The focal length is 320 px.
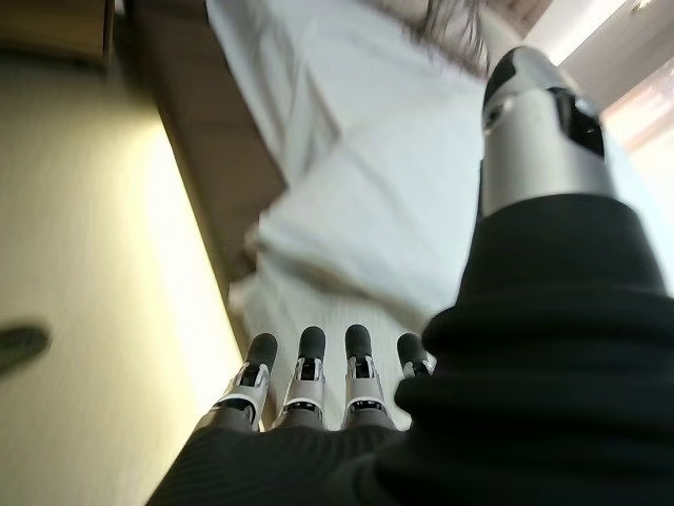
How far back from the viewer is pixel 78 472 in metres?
0.466

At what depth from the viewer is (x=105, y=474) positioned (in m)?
0.479

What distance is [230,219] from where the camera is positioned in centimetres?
54.5

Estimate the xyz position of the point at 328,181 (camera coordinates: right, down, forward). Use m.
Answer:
(-0.003, -0.098, 0.436)

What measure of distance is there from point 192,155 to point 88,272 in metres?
0.291

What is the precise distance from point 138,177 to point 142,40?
285 millimetres

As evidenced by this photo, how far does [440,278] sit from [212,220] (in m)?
0.374

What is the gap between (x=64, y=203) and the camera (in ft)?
2.080

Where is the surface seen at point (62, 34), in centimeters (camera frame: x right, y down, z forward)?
(-60.2, -49.4, 72.5)

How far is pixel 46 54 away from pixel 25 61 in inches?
1.98

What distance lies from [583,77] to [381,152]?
8.396ft

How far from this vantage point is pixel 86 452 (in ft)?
1.578

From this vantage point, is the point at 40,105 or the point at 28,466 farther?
the point at 40,105

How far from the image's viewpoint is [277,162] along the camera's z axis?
641 mm

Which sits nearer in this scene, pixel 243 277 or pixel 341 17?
pixel 243 277

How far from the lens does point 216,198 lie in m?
0.555

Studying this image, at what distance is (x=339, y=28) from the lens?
0.719m

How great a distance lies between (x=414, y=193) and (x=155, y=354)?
0.528 metres

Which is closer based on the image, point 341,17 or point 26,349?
point 26,349

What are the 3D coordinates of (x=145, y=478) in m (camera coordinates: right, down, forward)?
(-0.285, 0.346, 0.500)

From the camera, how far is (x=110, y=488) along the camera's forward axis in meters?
0.474
